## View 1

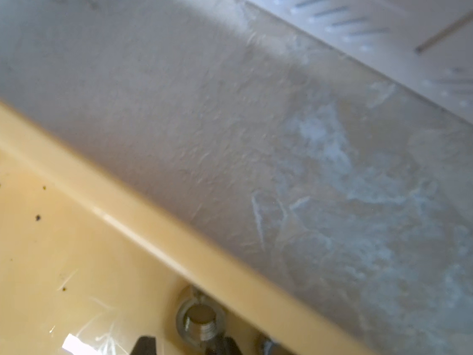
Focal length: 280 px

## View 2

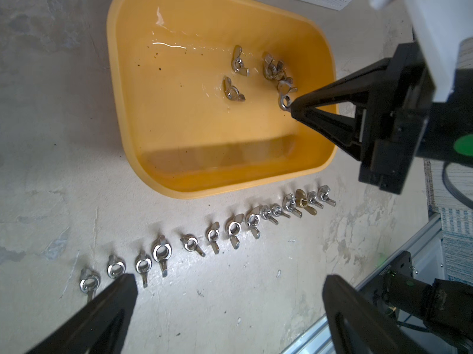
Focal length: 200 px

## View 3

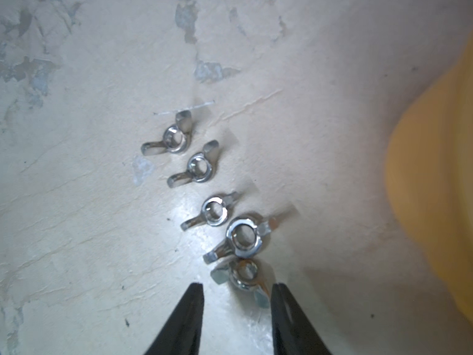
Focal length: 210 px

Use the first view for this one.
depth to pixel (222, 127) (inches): 4
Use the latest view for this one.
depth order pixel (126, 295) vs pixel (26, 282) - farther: pixel (26, 282)
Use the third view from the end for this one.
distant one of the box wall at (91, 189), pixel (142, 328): pixel (142, 328)
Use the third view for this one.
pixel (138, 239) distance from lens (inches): 5
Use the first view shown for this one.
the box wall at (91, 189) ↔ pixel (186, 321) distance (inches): 3
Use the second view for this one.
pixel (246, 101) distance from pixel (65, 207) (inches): 9
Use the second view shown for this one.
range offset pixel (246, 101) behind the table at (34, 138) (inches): 4
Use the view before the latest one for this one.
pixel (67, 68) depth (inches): 7
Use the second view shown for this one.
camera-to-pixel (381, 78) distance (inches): 5
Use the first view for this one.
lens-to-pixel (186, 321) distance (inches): 4
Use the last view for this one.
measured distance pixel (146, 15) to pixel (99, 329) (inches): 8
